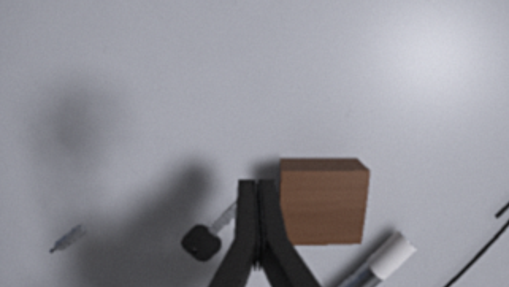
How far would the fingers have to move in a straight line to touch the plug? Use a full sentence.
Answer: The plug is located 6.2 inches from the end effector's fingertips.
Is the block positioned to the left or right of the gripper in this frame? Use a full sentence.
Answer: To reach the block, the hand has to go right.
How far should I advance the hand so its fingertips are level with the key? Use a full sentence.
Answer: Moving straight along its axis, the tool tip reaches the level of the key after 0.9 inches.
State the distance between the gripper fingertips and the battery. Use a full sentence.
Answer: Measured at the fingertips, my distance to the battery is 4.2 inches.
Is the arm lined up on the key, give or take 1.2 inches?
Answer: No
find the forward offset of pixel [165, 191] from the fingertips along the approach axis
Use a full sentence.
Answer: Along the gripper's pointing direction, pixel [165, 191] lies ahead of the fingertips by 1.7 inches.
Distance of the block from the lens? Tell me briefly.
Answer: The block sits 6.0 inches from the camera.
